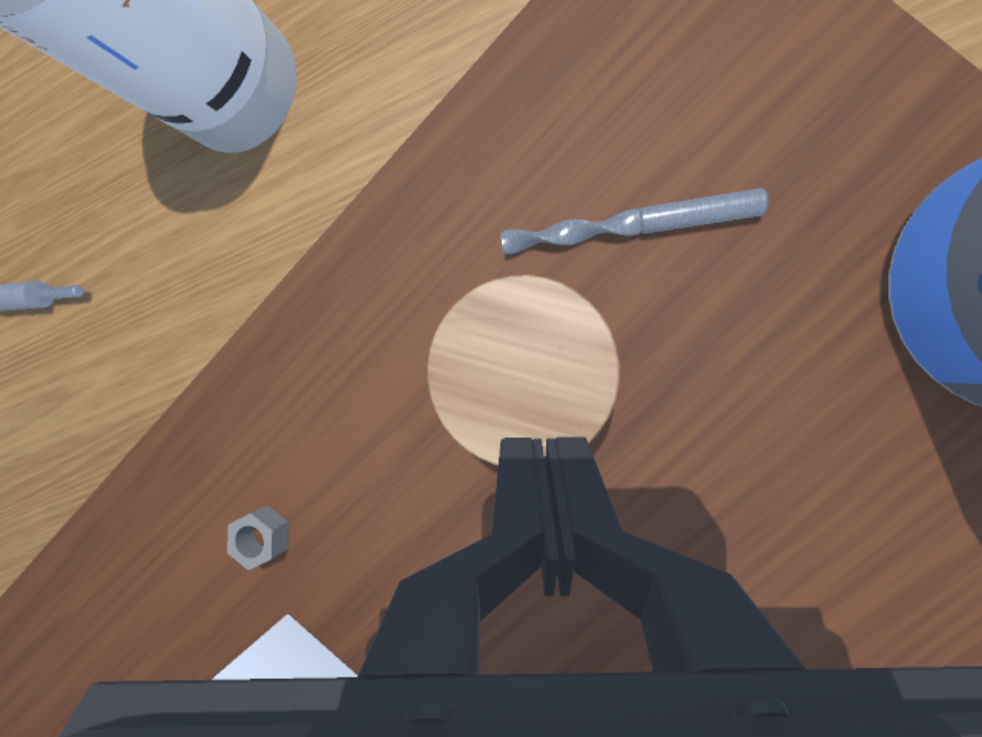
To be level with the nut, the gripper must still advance 2.7cm.
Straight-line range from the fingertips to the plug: 19.4cm.
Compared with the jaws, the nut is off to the left.
